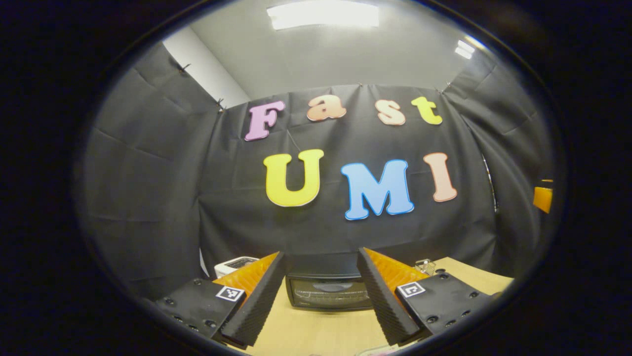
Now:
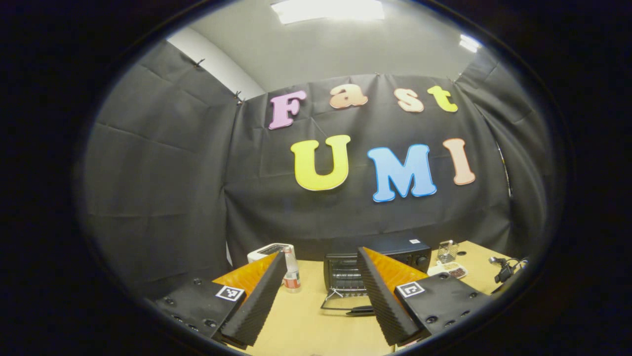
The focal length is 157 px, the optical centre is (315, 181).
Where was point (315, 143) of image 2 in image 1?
[287, 157]
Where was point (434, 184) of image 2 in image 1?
[411, 201]
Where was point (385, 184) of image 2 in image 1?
[358, 202]
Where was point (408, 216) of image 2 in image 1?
[382, 234]
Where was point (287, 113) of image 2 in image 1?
[263, 124]
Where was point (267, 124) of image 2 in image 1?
[243, 135]
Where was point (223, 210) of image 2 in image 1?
[197, 221]
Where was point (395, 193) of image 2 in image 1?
[368, 211]
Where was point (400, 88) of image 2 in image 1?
[382, 99]
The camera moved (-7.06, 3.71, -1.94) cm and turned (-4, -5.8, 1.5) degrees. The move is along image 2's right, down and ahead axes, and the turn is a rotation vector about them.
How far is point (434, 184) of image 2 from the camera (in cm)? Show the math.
Same point in image 1: (411, 201)
Lens distortion: too large to triangulate
Estimated depth ≈ 68.3 cm
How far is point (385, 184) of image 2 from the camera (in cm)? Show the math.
Same point in image 1: (358, 202)
Lens distortion: small
With the camera's turn undone = (358, 202) rotated by (4, 5.8, -1.5) degrees = (376, 190)
Parallax in x = 376 − 385 = -9 px, too small to triangulate
Estimated depth ≈ 76.5 cm
